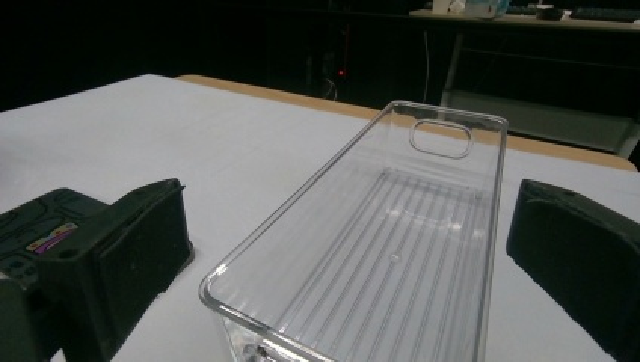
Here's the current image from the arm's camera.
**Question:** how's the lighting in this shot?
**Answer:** The white tabletop is well lit, but the background is very dark.

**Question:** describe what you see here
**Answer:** A clear plastic bin with a ridged bottom and an oval handle cutout sits on a white tabletop between two dark gripper jaws, with a dark room behind.

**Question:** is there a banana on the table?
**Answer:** No, no banana there.

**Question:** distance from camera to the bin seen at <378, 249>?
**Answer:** ~246 millimetres

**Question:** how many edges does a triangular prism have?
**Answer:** 9 edges

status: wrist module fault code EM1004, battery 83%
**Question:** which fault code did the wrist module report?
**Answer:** The wrist module reported fault code EM1004.

